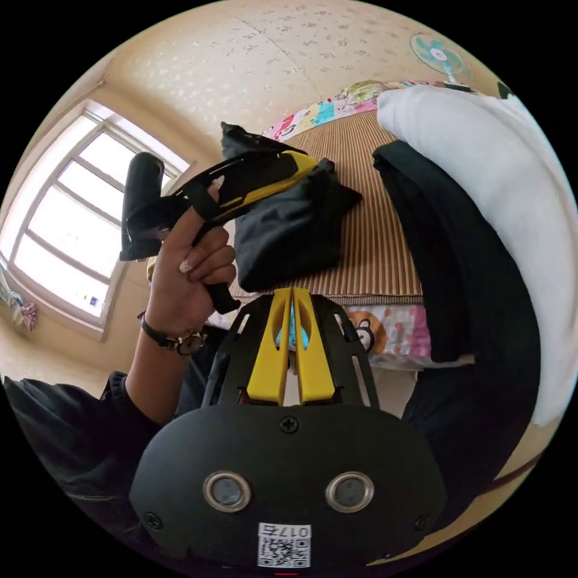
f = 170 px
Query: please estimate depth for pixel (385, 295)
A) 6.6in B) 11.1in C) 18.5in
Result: A) 6.6in
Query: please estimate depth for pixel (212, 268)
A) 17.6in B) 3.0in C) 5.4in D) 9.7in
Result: C) 5.4in
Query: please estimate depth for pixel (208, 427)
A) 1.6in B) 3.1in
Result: A) 1.6in
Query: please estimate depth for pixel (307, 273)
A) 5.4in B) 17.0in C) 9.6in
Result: C) 9.6in
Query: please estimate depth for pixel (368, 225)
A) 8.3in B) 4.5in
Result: A) 8.3in
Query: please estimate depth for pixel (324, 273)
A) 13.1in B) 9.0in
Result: B) 9.0in
